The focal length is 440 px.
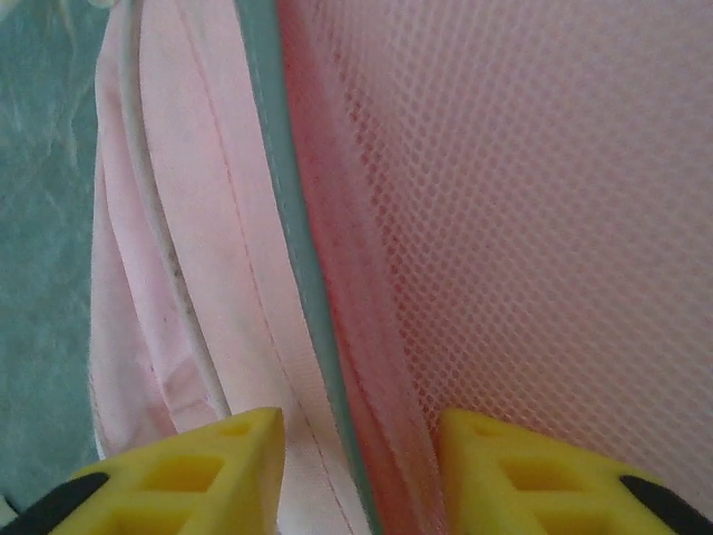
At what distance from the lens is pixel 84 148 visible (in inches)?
9.42

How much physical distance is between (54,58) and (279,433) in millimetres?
256

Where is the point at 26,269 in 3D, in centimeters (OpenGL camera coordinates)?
(-22.3, -0.4, -28.7)

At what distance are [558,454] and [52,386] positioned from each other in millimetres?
343

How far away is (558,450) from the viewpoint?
0.234 ft

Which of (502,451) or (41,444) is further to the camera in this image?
(41,444)

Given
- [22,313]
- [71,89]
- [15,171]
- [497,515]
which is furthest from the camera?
[22,313]

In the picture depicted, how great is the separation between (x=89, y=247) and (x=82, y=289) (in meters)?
0.029

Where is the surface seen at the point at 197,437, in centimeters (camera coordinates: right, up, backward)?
(-2.8, -3.0, -7.5)

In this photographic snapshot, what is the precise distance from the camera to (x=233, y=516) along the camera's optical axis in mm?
60

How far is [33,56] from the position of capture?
0.791ft

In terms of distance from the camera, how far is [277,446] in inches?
3.42

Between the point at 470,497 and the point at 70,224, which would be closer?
the point at 470,497

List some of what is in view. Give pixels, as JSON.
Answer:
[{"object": "pink backpack", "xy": [535, 223]}]

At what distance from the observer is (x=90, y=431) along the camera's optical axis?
292mm

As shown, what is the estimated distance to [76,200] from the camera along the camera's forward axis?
25.1 cm

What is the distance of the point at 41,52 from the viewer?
238mm

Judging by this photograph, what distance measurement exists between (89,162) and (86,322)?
100 millimetres
